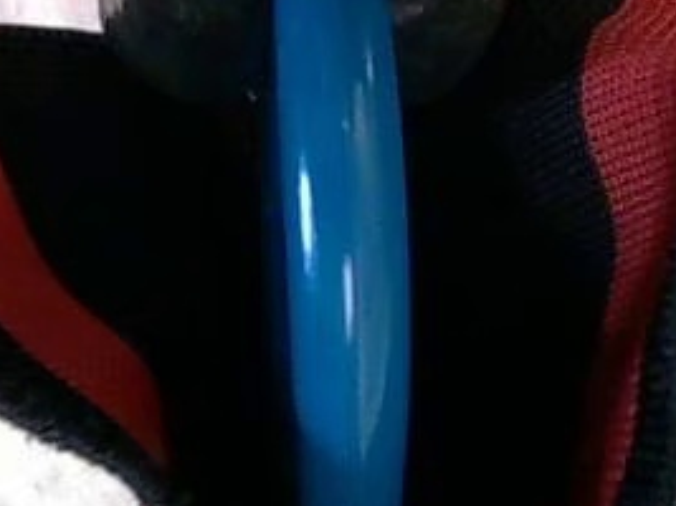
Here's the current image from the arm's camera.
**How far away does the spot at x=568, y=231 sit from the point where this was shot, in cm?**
9.2

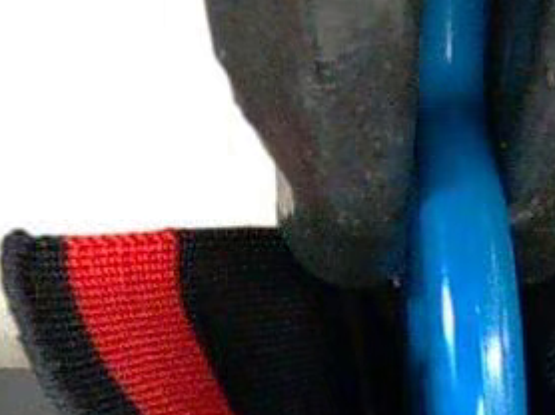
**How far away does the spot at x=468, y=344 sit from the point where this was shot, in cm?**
7.0

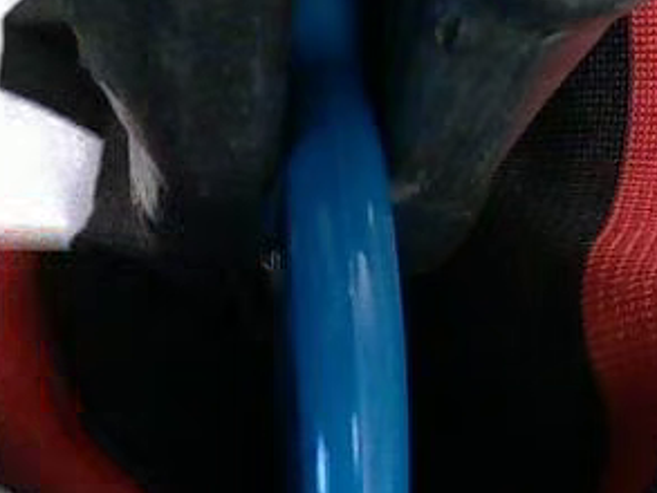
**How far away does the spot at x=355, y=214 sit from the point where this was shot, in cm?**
6.7

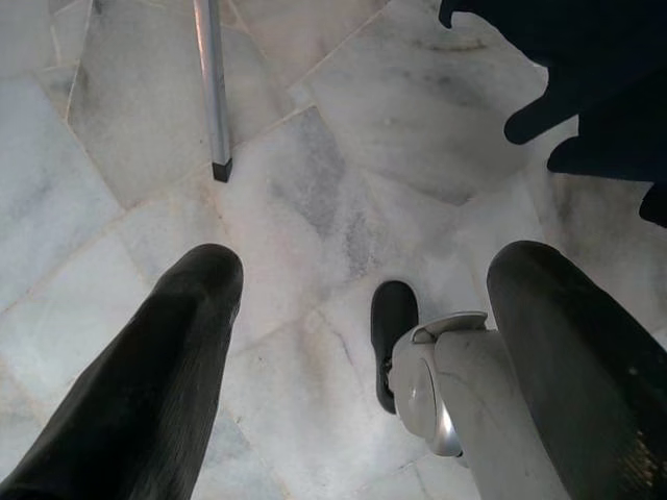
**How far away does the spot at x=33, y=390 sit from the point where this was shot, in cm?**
62.8

